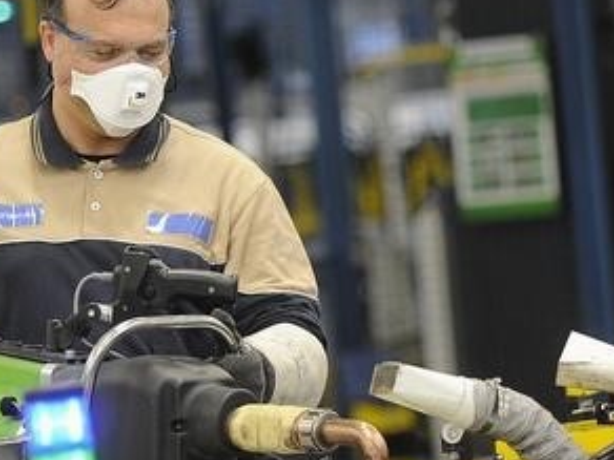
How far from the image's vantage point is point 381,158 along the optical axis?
25.5 m

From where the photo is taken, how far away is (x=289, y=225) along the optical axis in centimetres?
825

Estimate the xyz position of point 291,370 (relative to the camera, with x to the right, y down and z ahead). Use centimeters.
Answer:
(-2, 20, 764)

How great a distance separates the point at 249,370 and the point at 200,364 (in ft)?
1.49

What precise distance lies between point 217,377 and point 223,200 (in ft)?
5.03

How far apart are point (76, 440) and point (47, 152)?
1803 millimetres

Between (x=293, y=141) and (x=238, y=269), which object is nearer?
(x=238, y=269)

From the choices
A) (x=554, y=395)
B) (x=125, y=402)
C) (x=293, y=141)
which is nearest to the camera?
(x=125, y=402)

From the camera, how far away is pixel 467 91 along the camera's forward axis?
21328 mm

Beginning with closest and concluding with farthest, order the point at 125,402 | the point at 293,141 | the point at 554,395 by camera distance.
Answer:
1. the point at 125,402
2. the point at 554,395
3. the point at 293,141

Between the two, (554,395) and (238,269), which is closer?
(238,269)

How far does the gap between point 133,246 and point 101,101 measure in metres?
0.27

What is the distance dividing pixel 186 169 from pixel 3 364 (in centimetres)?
82

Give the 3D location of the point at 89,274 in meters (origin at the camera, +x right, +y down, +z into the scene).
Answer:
(-0.32, 0.06, 7.83)

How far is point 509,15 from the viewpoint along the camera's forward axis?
71.6 ft

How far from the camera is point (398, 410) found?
75.2ft

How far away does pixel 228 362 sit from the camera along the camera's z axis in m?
7.13

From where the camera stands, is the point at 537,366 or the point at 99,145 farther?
the point at 537,366

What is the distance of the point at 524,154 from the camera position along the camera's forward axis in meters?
21.3

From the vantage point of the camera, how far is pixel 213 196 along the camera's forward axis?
816 cm

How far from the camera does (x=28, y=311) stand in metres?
8.01

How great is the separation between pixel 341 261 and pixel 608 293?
3.31ft

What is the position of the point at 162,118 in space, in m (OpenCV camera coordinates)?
(-0.22, -0.17, 8.18)
